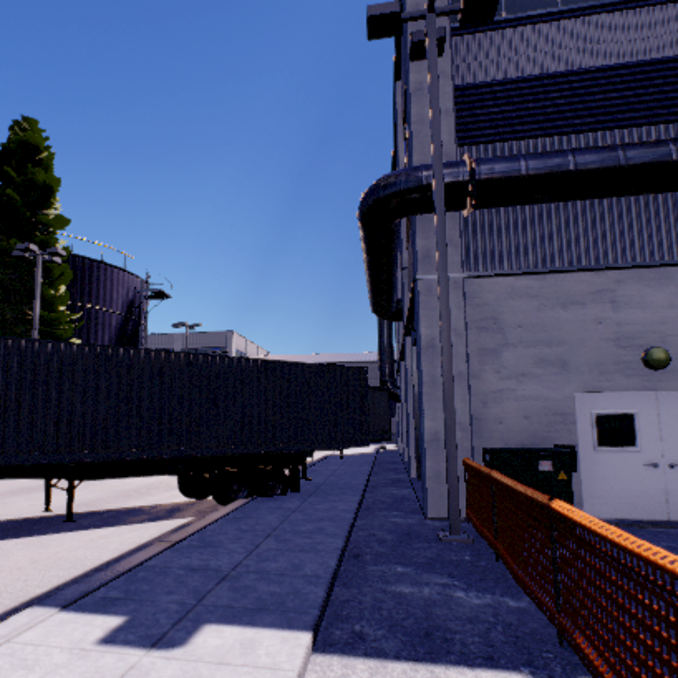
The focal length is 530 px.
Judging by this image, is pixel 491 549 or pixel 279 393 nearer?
pixel 491 549

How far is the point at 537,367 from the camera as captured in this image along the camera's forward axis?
11.6 m

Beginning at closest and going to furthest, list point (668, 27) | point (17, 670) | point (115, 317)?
point (17, 670)
point (668, 27)
point (115, 317)

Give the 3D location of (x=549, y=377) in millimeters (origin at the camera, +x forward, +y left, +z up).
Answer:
(11574, -4201, -808)

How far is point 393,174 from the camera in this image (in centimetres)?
1123

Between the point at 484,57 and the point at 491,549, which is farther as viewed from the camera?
the point at 484,57

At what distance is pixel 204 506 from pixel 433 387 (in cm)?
646

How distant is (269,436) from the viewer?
13.5 metres

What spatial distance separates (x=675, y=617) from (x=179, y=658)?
331 centimetres

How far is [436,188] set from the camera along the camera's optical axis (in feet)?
33.7

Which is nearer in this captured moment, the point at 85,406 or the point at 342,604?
the point at 342,604

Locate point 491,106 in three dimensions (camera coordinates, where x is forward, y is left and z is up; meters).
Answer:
(12.58, -3.28, 5.15)

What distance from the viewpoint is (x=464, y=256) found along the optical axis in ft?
39.7

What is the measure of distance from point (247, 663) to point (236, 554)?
3.45 m

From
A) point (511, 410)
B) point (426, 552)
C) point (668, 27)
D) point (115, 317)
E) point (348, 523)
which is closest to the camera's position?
point (426, 552)

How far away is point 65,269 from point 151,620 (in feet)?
80.9

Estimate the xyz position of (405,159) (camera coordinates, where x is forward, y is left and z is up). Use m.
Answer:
(19.19, -2.16, 6.21)

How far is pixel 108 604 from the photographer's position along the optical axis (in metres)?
5.08

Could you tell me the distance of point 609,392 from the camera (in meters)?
11.5

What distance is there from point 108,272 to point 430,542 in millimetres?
29665

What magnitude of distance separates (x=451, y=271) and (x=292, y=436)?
5887mm

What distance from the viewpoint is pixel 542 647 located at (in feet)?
16.2

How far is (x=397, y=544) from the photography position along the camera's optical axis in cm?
883
